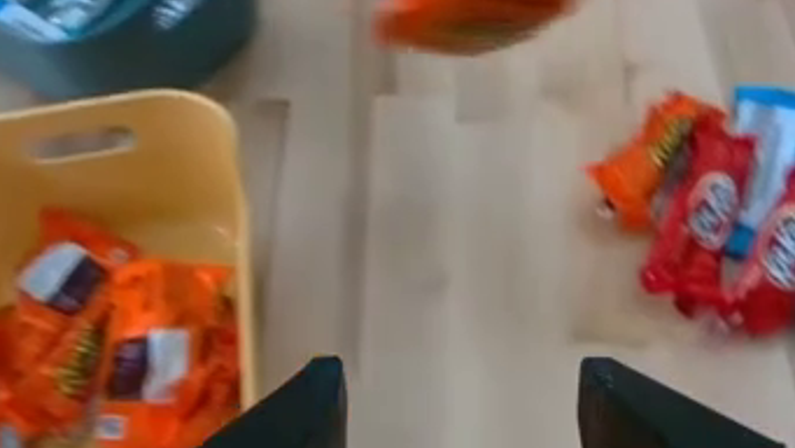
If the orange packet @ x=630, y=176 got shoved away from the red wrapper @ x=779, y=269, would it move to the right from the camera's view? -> No
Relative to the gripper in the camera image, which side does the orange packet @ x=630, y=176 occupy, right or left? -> Right
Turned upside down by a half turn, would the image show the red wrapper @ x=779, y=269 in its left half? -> Yes
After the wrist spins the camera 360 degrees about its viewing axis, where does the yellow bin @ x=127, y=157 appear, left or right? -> Left
